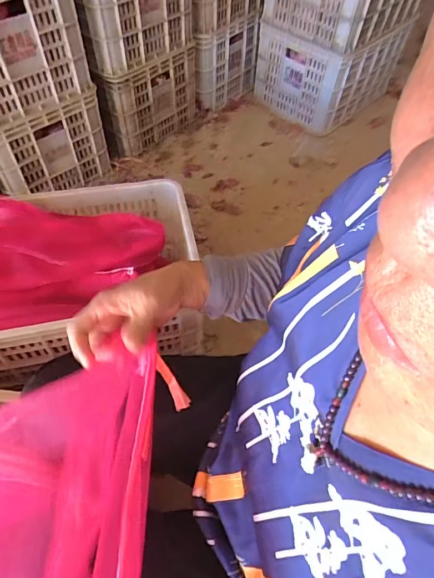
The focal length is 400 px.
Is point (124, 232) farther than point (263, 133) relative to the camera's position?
No

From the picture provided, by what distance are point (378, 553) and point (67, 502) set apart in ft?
0.956

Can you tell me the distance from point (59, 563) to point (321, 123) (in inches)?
57.83

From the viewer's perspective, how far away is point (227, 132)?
143.7 cm

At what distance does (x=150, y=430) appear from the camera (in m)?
0.394

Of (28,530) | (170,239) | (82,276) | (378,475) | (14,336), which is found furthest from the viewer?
(170,239)

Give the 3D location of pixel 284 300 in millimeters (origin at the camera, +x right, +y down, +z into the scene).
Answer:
(58, 10, 342)

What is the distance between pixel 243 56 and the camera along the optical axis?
1.446 meters

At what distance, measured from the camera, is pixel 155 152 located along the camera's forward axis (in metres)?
1.369

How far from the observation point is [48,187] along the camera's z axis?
3.888 feet

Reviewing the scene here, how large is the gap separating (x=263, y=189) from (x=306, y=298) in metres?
1.047

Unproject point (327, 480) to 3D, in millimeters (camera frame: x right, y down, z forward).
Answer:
(75, 129, 267)

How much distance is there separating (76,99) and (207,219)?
0.490 m

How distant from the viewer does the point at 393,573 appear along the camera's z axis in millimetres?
225

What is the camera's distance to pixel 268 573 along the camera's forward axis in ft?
1.041

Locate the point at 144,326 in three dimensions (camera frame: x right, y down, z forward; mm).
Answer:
(-71, 37, 386)

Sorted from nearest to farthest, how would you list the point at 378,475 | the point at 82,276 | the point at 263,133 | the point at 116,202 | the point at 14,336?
the point at 378,475, the point at 14,336, the point at 82,276, the point at 116,202, the point at 263,133

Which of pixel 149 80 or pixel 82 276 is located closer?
pixel 82 276

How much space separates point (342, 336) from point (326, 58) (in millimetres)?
1309

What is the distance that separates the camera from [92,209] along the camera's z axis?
91.3 centimetres

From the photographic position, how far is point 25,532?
38.8 centimetres

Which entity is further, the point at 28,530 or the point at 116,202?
the point at 116,202

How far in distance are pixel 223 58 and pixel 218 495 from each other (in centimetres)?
140.8
